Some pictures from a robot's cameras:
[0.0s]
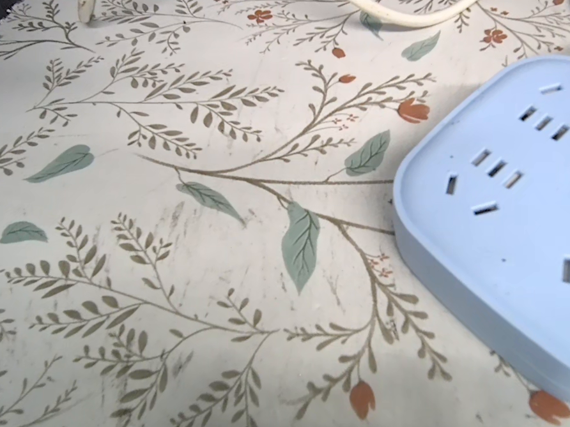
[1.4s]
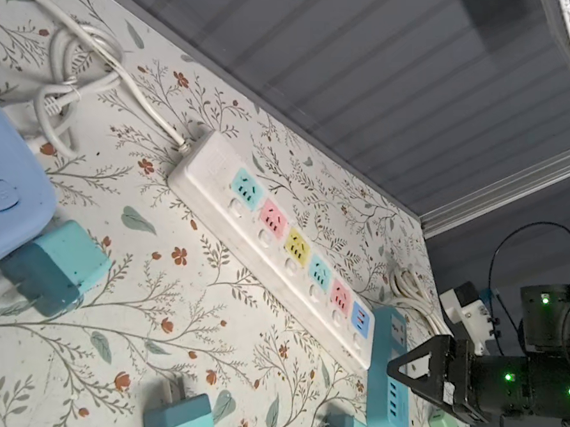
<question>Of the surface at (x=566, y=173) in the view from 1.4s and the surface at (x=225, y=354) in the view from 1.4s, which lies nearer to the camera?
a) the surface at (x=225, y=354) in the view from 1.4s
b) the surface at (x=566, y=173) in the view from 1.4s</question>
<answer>a) the surface at (x=225, y=354) in the view from 1.4s</answer>
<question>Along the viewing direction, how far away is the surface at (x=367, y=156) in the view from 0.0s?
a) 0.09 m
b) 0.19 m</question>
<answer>b) 0.19 m</answer>
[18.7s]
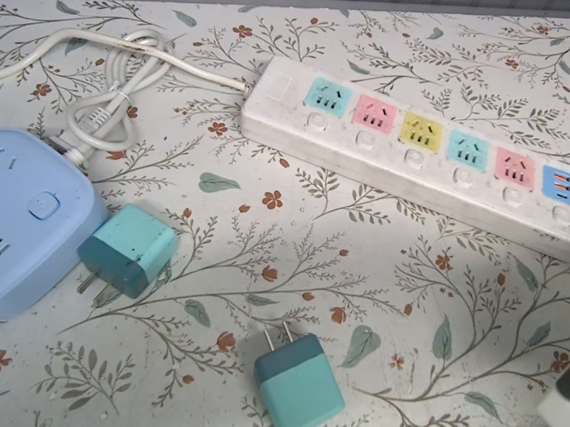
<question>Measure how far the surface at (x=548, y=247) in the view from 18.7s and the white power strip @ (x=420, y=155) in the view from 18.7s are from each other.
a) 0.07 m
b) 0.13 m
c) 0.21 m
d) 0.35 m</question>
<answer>b) 0.13 m</answer>
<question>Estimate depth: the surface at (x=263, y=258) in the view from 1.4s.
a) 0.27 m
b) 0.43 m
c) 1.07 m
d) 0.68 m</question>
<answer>b) 0.43 m</answer>
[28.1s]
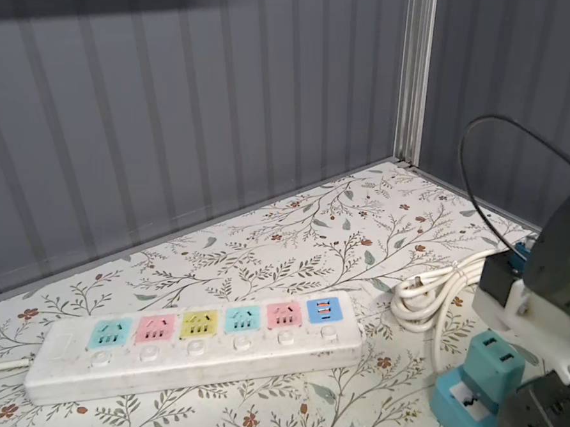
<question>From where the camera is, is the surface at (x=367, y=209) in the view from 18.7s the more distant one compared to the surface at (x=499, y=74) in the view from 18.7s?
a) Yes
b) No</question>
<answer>b) No</answer>
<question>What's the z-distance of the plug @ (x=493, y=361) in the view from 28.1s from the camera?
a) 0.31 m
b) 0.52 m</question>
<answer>a) 0.31 m</answer>
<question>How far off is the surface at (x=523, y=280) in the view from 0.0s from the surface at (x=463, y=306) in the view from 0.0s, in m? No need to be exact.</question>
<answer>0.02 m</answer>
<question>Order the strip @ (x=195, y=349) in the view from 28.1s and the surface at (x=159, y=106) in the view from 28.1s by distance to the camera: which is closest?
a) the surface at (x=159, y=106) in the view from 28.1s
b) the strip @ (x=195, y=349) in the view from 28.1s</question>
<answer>b) the strip @ (x=195, y=349) in the view from 28.1s</answer>
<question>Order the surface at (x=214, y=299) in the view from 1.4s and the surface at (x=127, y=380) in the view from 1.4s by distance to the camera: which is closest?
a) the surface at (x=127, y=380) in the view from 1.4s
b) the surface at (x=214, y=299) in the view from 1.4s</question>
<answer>a) the surface at (x=127, y=380) in the view from 1.4s</answer>
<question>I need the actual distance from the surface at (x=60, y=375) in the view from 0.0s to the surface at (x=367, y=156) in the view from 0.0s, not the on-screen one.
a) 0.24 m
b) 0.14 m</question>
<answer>b) 0.14 m</answer>
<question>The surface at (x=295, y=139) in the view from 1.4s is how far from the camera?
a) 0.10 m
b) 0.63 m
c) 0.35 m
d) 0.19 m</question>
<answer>b) 0.63 m</answer>
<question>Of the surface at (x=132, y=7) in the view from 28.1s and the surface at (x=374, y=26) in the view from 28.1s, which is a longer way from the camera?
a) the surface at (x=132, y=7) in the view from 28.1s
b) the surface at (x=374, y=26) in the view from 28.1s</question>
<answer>b) the surface at (x=374, y=26) in the view from 28.1s</answer>
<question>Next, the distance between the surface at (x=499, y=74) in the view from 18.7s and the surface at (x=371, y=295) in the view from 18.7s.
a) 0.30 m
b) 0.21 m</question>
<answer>a) 0.30 m</answer>
